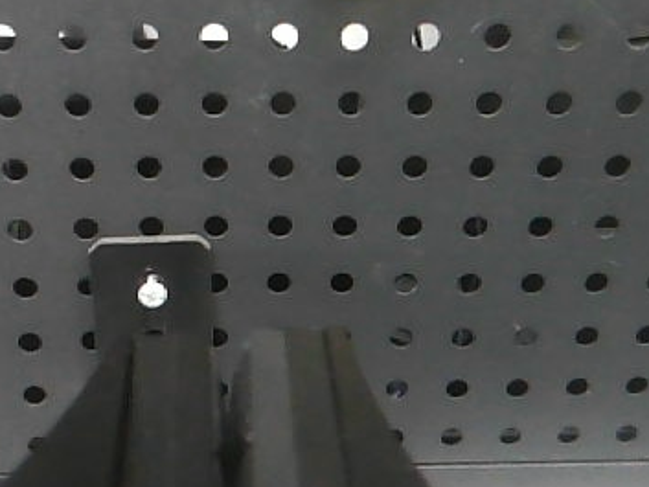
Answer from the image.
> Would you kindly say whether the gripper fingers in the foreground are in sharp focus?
No, they look blurry.
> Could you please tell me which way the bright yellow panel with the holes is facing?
The panel is dark grey, not yellow; it faces the camera.
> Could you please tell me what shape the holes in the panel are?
Round
> How far away from the viewer does the point at (278, 74) sit (centimetres)?
20.2 cm.
> For this image, determine the depth of the screw at (153, 287). Give it in centimetres.
22.0 cm.
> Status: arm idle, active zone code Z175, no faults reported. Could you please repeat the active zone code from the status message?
Z175
> Next, the distance between the point at (341, 175) and the screw at (153, 287). Give it in centimetres.
5.3 cm.
